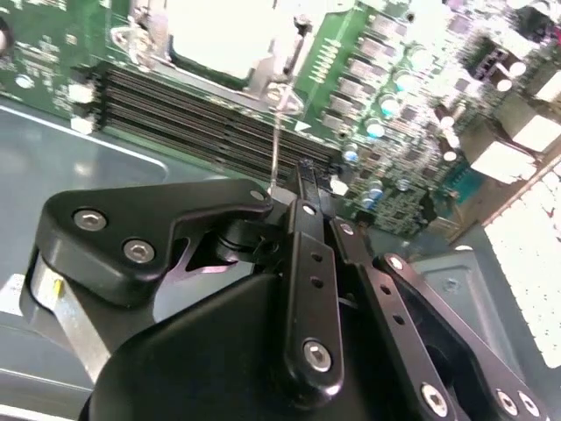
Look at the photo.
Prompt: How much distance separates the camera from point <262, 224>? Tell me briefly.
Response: The camera sees point <262, 224> at a depth of 10.8 cm.

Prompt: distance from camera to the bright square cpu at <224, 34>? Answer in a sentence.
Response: The bright square cpu at <224, 34> appears at a camera distance of 16.0 cm.

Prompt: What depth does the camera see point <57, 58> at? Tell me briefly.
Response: The image puts point <57, 58> at a depth of 18.4 cm.

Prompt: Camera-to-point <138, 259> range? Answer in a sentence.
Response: From where the picture was taken, point <138, 259> is about 6.9 cm away.

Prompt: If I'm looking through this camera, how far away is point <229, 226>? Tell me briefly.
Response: The distance between the lens and point <229, 226> is 10.4 cm.

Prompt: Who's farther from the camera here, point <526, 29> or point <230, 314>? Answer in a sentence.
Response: In this photo, of point <526, 29> and point <230, 314>, the more distant one is point <526, 29>.

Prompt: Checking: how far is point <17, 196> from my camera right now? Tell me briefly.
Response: Along the camera's viewing axis, point <17, 196> is 21.5 cm out.

